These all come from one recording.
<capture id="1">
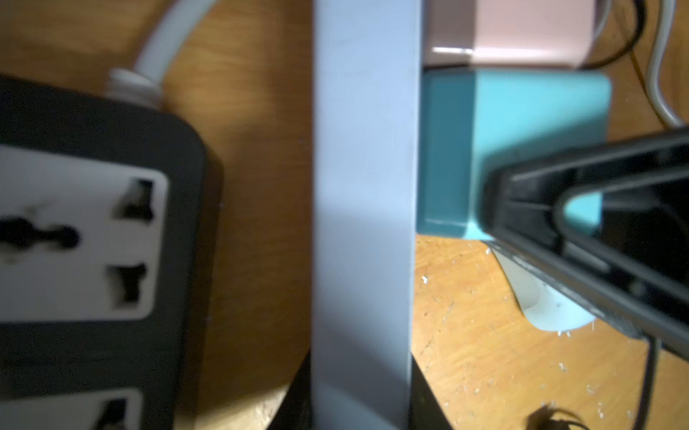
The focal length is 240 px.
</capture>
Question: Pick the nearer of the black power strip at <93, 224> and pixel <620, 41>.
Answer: the black power strip at <93, 224>

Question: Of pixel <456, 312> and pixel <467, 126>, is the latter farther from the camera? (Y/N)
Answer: N

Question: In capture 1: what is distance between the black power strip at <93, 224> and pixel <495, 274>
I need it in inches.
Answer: around 6.8 in

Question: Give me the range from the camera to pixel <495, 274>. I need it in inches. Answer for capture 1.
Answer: around 5.8 in

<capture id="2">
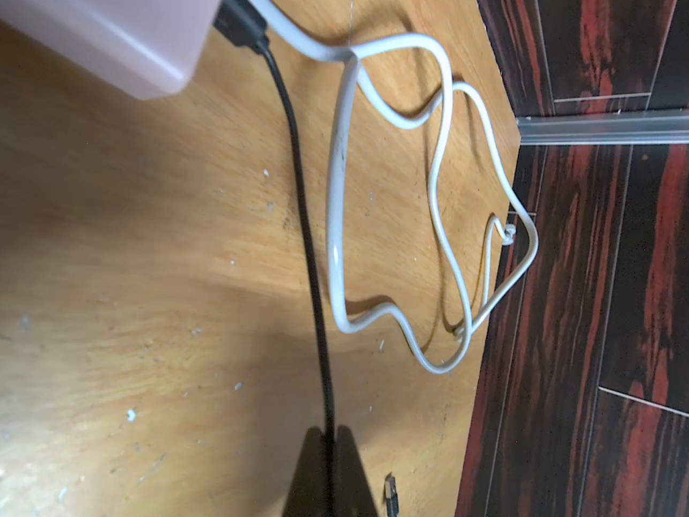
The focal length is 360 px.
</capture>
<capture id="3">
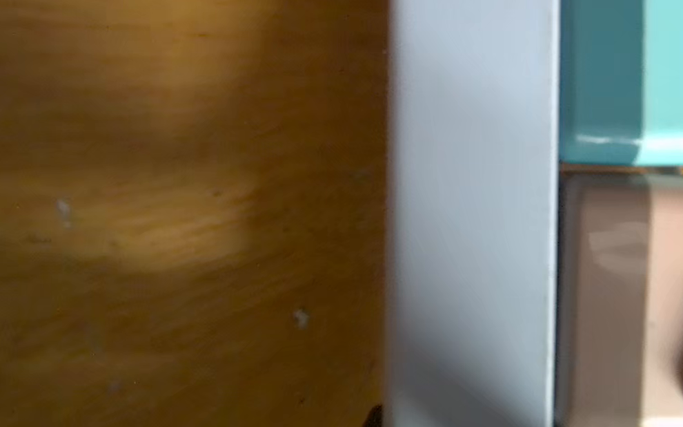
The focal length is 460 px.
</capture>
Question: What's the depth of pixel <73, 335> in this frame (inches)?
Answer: around 3.6 in

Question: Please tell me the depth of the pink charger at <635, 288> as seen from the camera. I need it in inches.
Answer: around 2.8 in

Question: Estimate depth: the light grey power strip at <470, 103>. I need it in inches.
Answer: around 2.4 in

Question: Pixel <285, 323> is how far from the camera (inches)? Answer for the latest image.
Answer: around 4.3 in

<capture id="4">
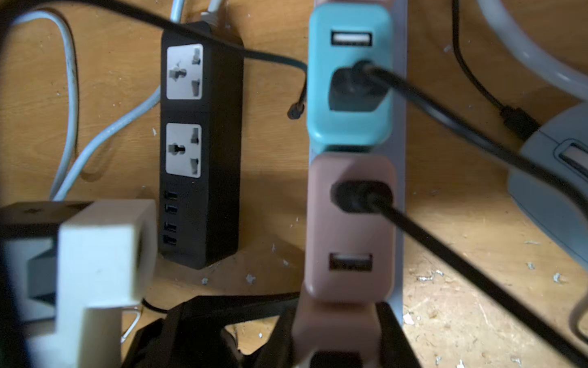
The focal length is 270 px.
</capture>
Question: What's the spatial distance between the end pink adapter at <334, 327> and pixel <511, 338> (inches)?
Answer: around 5.1 in

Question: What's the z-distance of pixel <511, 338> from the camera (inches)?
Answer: around 5.4 in

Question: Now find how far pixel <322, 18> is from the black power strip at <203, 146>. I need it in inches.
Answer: around 5.3 in

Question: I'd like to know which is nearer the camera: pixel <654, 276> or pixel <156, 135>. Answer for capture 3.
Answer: pixel <654, 276>

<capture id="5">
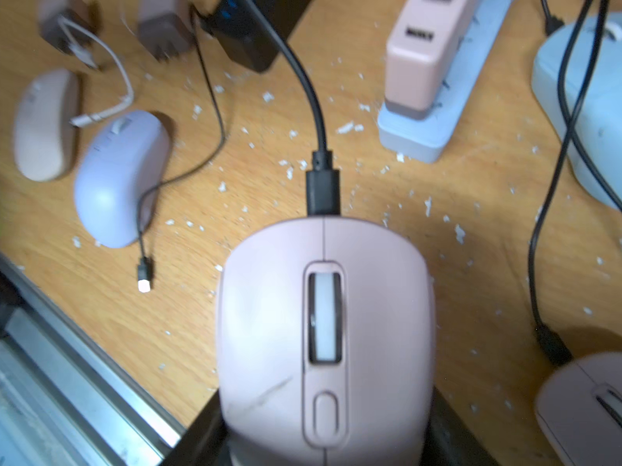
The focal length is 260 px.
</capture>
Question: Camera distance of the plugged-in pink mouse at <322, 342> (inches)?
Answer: around 2.4 in

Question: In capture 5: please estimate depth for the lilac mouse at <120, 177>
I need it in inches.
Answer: around 7.9 in

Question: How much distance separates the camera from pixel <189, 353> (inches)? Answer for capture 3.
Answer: around 3.9 in

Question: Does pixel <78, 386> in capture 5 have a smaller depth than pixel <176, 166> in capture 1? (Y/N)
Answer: N

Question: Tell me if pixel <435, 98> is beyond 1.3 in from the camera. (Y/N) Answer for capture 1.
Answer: Y

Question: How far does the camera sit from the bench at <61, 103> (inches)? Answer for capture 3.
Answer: around 3.3 in

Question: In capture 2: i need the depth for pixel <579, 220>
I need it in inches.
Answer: around 22.3 in

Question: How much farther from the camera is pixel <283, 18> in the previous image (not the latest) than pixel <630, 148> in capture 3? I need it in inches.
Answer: 4.8 in

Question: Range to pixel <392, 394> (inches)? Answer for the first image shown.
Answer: around 2.5 in

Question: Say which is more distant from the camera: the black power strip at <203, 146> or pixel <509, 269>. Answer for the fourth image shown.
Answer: the black power strip at <203, 146>

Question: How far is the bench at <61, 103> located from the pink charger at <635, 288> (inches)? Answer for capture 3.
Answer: around 3.8 in

